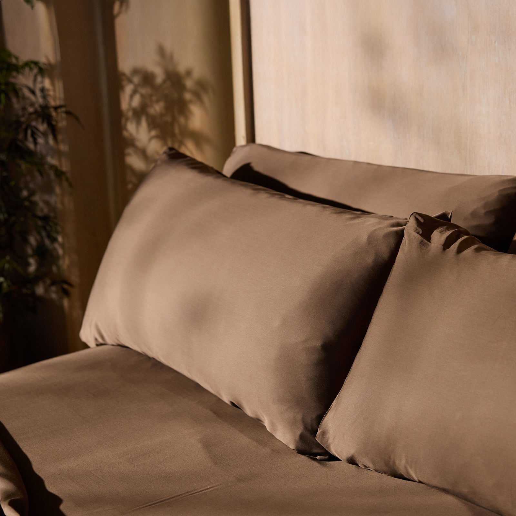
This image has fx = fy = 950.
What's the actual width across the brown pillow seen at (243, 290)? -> 60.0cm
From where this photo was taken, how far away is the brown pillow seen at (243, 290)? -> 209.1cm, roughly.
